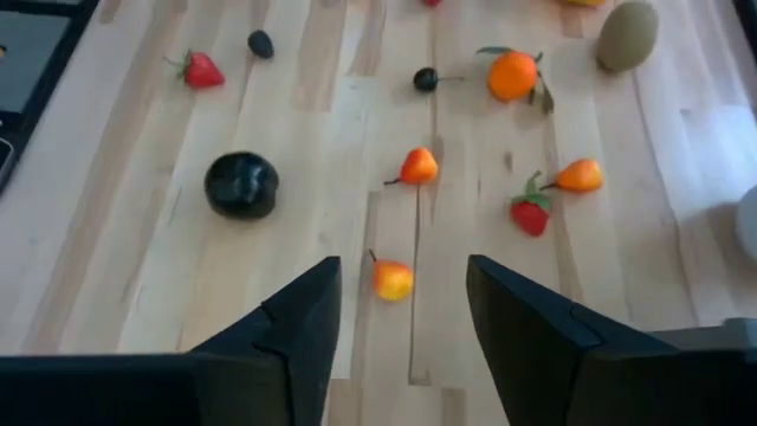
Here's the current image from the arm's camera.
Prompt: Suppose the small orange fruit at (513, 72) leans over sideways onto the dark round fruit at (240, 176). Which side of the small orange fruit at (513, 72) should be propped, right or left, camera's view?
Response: left

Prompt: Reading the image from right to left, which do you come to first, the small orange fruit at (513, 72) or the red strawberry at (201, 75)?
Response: the small orange fruit

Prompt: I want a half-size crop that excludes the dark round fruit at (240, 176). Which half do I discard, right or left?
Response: left

